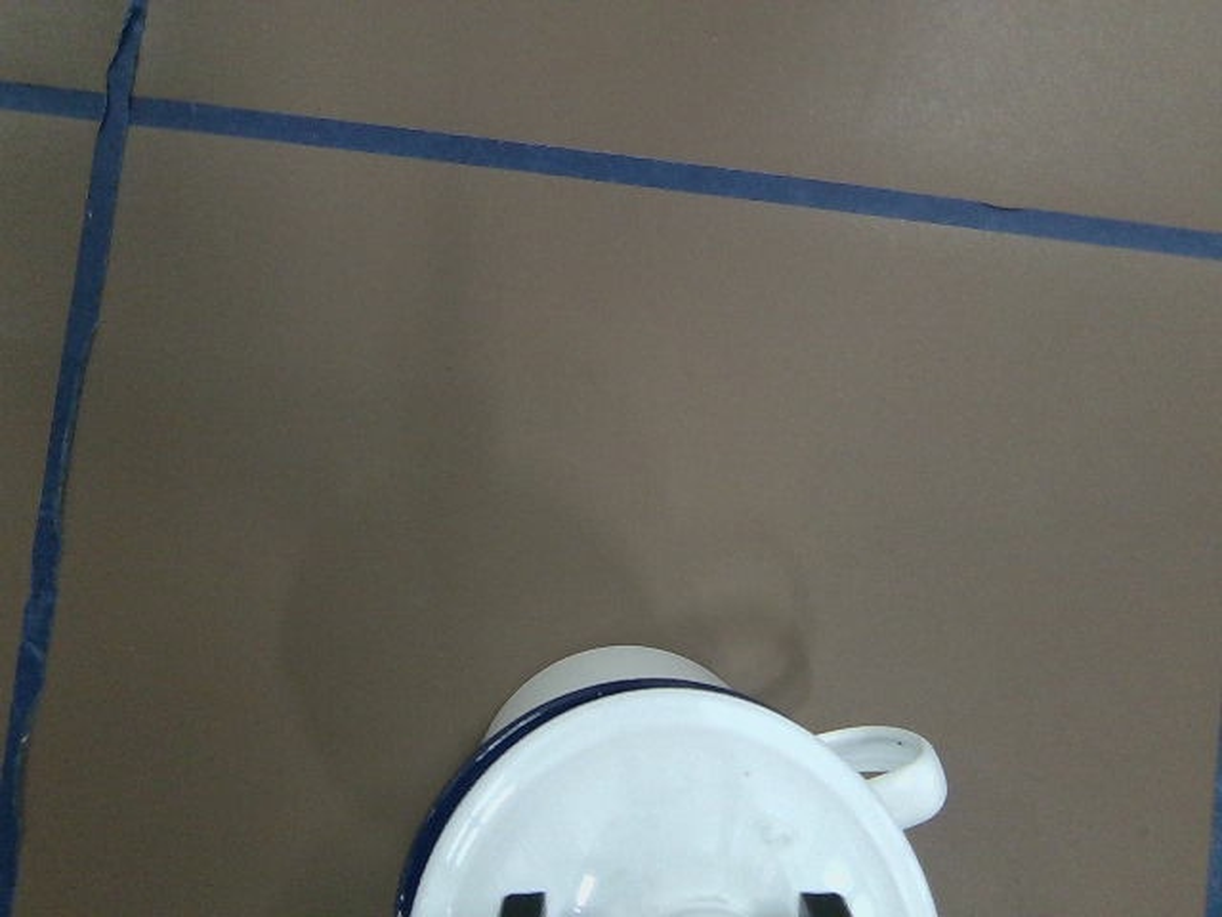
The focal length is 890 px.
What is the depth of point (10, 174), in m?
0.29
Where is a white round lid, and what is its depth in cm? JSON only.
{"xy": [655, 801], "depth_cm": 17.6}
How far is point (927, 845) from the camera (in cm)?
29.5
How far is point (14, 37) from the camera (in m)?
0.29
